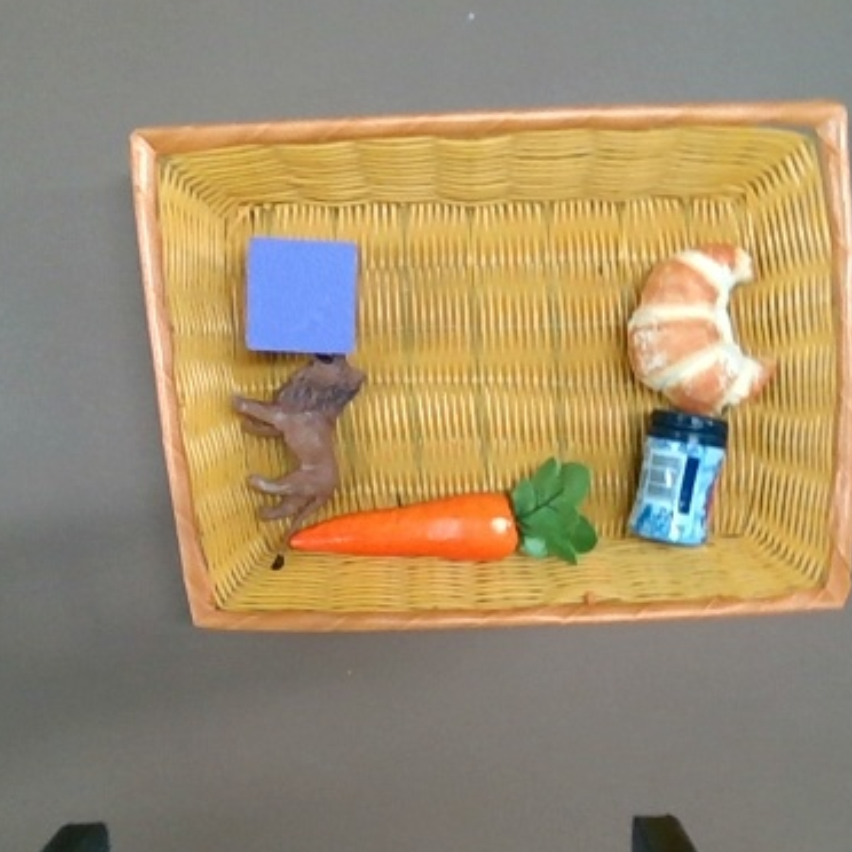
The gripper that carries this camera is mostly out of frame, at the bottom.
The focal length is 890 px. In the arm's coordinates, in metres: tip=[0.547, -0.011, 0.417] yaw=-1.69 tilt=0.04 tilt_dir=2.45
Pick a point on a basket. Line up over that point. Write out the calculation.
Basket: at (507, 232)
Where the gripper would land: (425, 508)
Error right in the image ≈ 0.052 m
Error up in the image ≈ 0.168 m
Image right, in the arm's axes = (cos(yaw), sin(yaw)) = (cos(-1.69), sin(-1.69)) = (-0.119, -0.993)
Image up, in the arm's axes = (-sin(yaw), cos(yaw)) = (0.993, -0.119)
Move = error right * image right + error up * image up = 0.052 * (-0.119, -0.993) + 0.168 * (0.993, -0.119) = (0.161, -0.072) m
Goal = tip + move = (0.547, -0.011) + (0.161, -0.072) = (0.708, -0.083) m
Length of the move = sqrt(0.161^2 + (-0.072)^2) = 0.176 m
Lined up to begin with (within 0.02 m)? 0.176 >= 0.02, so no
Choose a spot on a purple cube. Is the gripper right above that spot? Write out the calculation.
Purple cube: at (298, 278)
Where the gripper would land: (425, 508)
Error right in the image ≈ -0.066 m
Error up in the image ≈ 0.136 m
Image right, in the arm's axes = (cos(yaw), sin(yaw)) = (cos(-1.69), sin(-1.69)) = (-0.119, -0.993)
Image up, in the arm's axes = (-sin(yaw), cos(yaw)) = (0.993, -0.119)
Move = error right * image right + error up * image up = -0.066 * (-0.119, -0.993) + 0.136 * (0.993, -0.119) = (0.143, 0.049) m
Goal = tip + move = (0.547, -0.011) + (0.143, 0.049) = (0.690, 0.038) m
Length of the move = sqrt(0.143^2 + 0.049^2) = 0.151 m
Lined up (within 0.02 m)? 0.151 >= 0.02, so no
